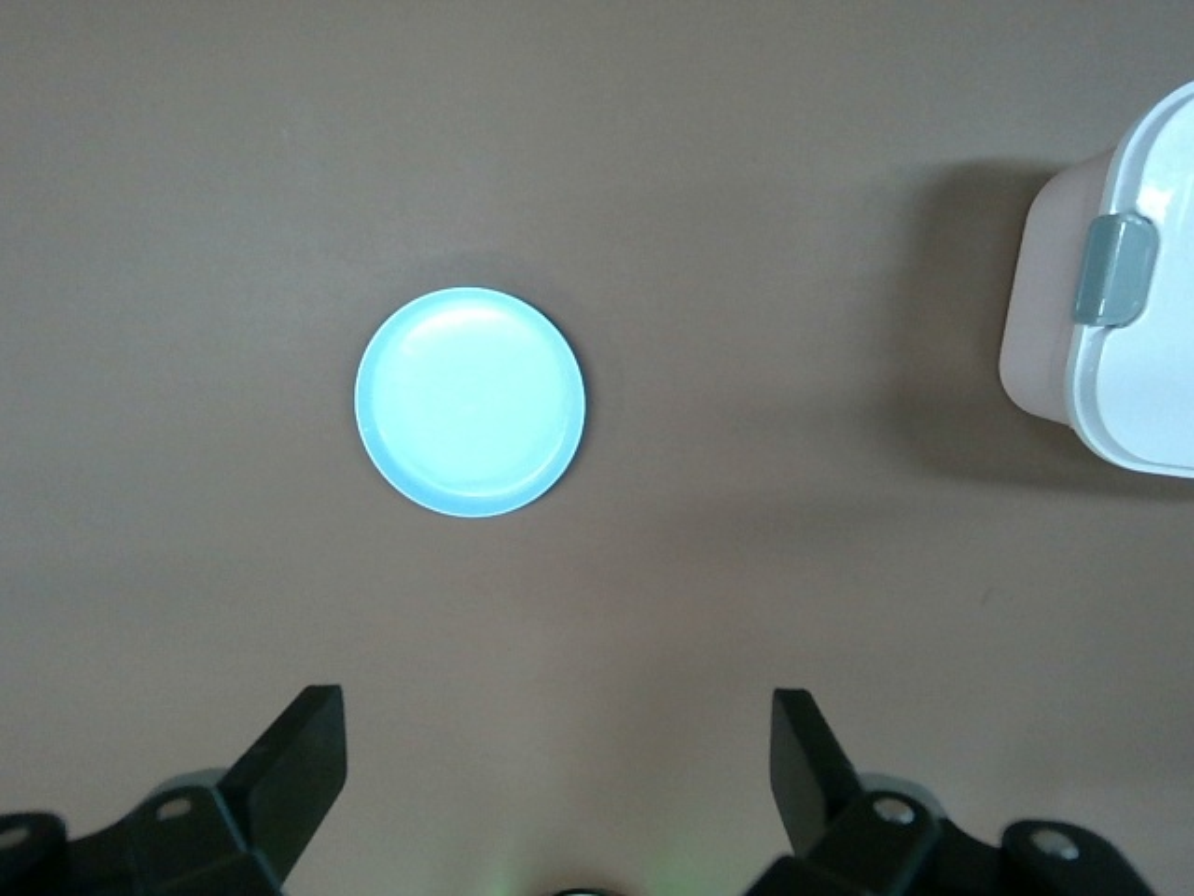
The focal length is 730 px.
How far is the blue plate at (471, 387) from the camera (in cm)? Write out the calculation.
Physical size ≈ 18.7 cm
Opposite edges: (355, 402), (584, 402)
Size in pixels = 584 - 355 = 229 px
Distance from the camera = focal length · physical size / size in pixels = 730 · 18.7 / 229 = 59.6 cm
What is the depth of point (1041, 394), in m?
0.517
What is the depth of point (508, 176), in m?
0.567
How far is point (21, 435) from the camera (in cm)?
60.4
